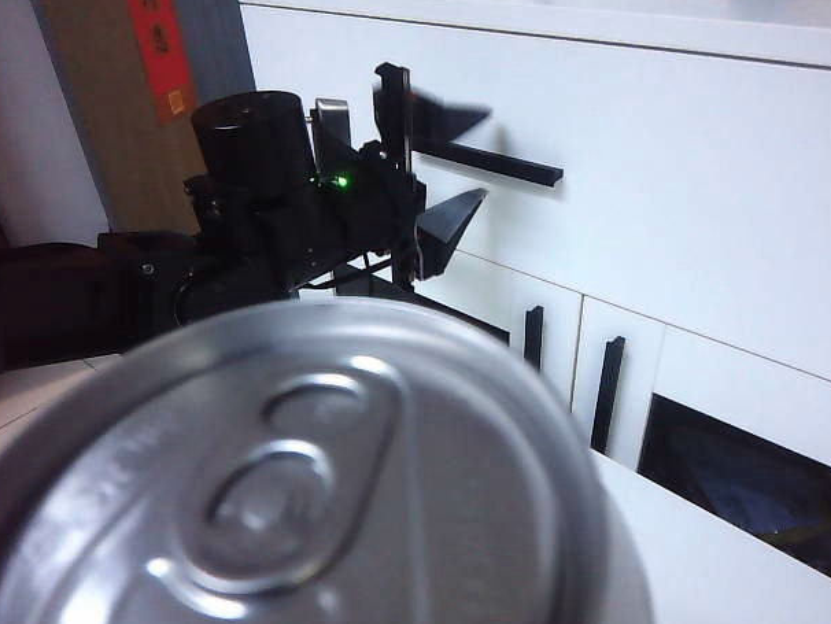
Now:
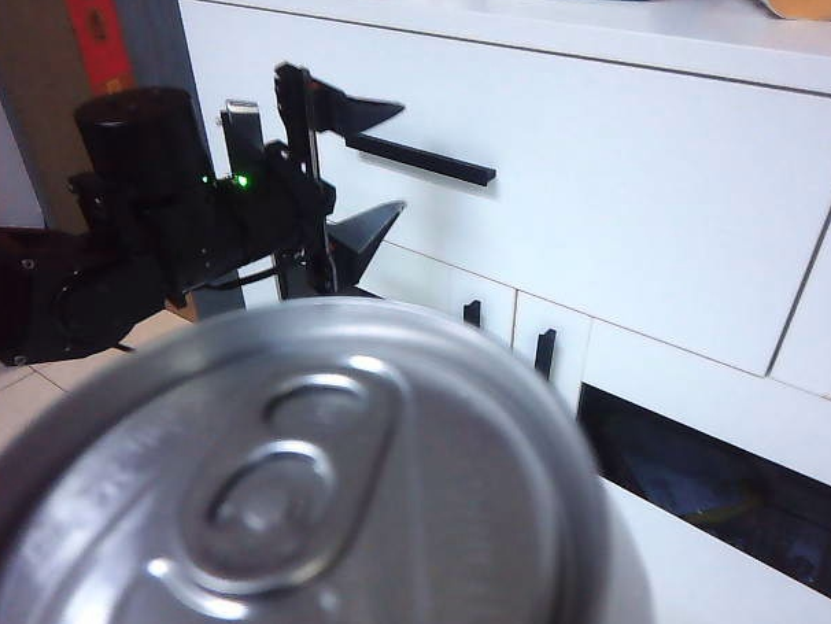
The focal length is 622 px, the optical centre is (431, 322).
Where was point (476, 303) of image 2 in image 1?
[539, 309]
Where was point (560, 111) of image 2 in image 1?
[634, 107]
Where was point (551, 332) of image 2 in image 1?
[620, 340]
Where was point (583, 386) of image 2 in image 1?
[653, 396]
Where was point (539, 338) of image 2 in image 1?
[607, 345]
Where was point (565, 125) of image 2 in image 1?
[640, 121]
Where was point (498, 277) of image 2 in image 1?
[562, 281]
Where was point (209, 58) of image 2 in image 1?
[273, 63]
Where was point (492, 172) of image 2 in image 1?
[560, 171]
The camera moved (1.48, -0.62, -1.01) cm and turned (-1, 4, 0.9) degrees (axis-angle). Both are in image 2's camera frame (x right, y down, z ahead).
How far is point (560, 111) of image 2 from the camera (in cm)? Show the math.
Same point in image 1: (634, 107)
Lens distortion: small
Corrected for the turn = (634, 107) rotated by (1, -4, -0.9) degrees = (585, 96)
Shift in x = 585 − 560 = 25 px
Pixels from centre = 585 − 431 = 154 px
Depth = (focal length × move right − pixels from centre × move ahead) ÷ shift = (622 × 1.48 − 154 × (-1.01)) ÷ 25 = (920.56 − (-155.54)) ÷ 25 = 1076.1 ÷ 25 = 43.0 cm
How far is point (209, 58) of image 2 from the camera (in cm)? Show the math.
Same point in image 1: (273, 63)
Lens distortion: small
Corrected for the turn = (273, 63) rotated by (1, -4, -0.9) degrees = (220, 48)
Shift in x = 220 − 209 = 11 px
Pixels from centre = 220 − 431 = -211 px
Depth = (focal length × move right − pixels from centre × move ahead) ÷ shift = (622 × 1.48 − (-211) × (-1.01)) ÷ 11 = (920.56 − 213.11) ÷ 11 = 707.45 ÷ 11 = 64.3 cm
